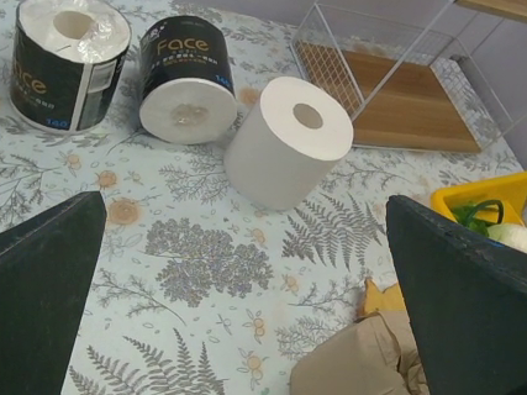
I'd like to know the width of the plain white paper-towel roll at (x=295, y=133).

101 mm.

Compute the norm of the vector from the plain white paper-towel roll at (x=295, y=133) to the bottom board at (x=412, y=115).

350 mm.

Which is farther away in this picture, the bottom board or the plain white paper-towel roll at (x=295, y=133)?

The bottom board.

